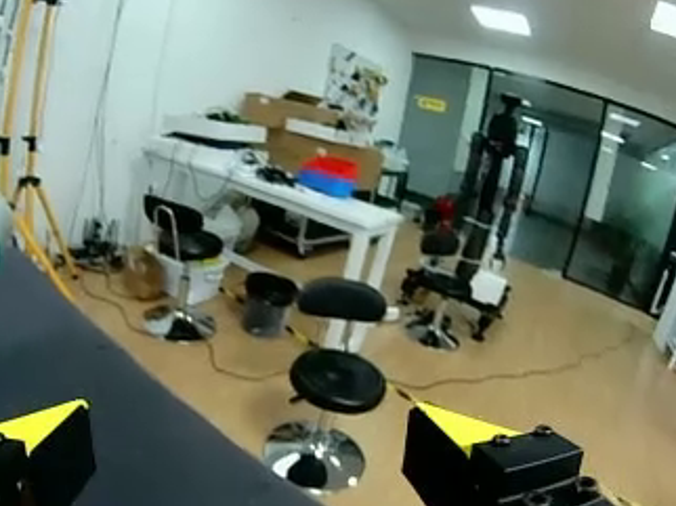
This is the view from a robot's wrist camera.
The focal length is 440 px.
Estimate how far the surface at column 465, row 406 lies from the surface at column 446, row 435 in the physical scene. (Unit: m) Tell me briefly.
Roughly 2.00 m in a straight line.

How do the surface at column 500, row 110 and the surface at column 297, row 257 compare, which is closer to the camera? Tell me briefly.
Closer: the surface at column 297, row 257

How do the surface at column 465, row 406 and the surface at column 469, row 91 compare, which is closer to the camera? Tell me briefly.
Looks like the surface at column 465, row 406.

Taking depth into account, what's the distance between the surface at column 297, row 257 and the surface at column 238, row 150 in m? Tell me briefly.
It comes to 1.17 m.

